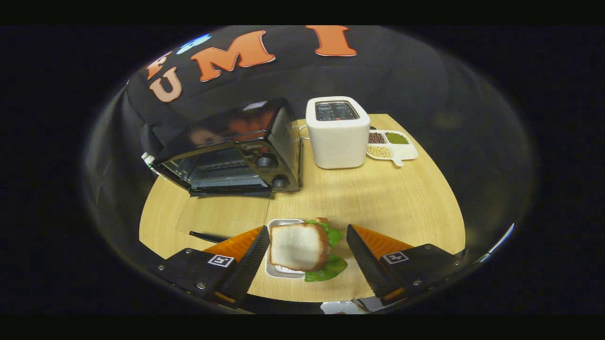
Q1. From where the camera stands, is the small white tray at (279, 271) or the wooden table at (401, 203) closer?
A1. small white tray

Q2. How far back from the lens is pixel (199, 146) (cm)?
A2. 23.0

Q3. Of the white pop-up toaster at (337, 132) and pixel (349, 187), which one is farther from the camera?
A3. pixel (349, 187)

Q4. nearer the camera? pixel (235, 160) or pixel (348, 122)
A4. pixel (348, 122)

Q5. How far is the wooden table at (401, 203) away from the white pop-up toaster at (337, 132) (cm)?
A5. 21.5

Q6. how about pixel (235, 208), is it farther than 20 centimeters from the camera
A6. yes

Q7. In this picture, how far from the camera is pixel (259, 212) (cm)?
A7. 33.4

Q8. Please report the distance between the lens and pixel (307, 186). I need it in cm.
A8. 35.7

